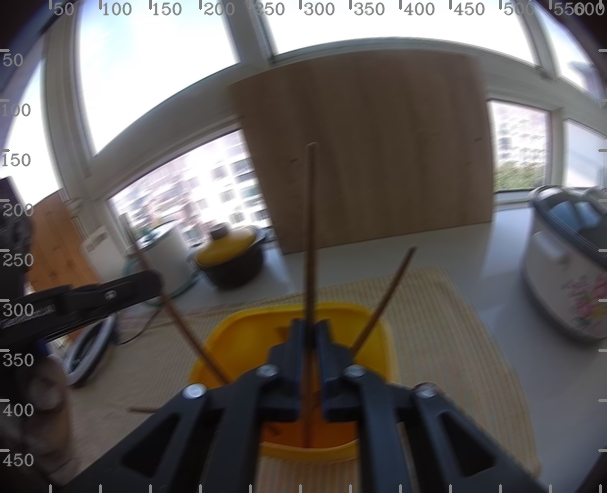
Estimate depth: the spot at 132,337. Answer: About 16.3 inches.
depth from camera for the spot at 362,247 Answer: About 19.6 inches.
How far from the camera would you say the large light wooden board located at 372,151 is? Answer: About 16.2 inches.
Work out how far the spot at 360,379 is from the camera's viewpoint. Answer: About 2.9 inches.
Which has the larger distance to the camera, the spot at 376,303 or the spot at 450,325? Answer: The spot at 376,303.
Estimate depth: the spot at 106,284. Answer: About 4.0 inches.
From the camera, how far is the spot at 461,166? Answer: About 15.5 inches.
